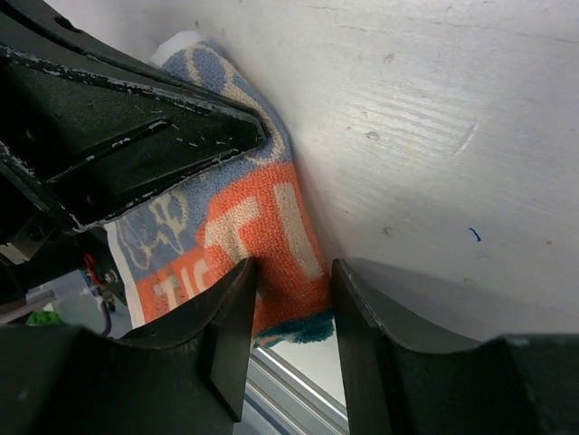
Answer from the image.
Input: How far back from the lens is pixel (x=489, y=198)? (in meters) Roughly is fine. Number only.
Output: 0.11
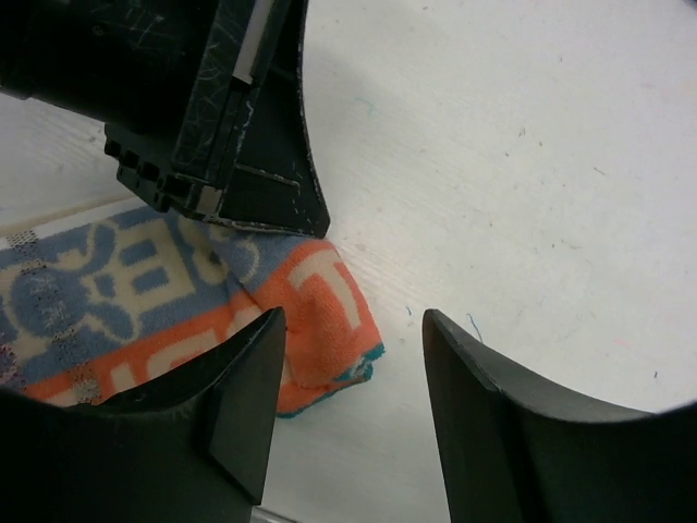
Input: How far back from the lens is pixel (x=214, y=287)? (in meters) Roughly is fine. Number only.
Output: 0.21
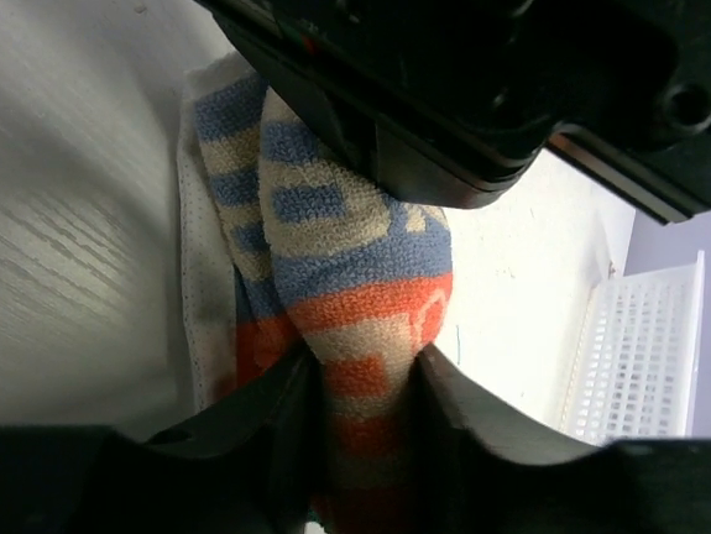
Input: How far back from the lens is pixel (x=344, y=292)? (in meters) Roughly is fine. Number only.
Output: 0.11
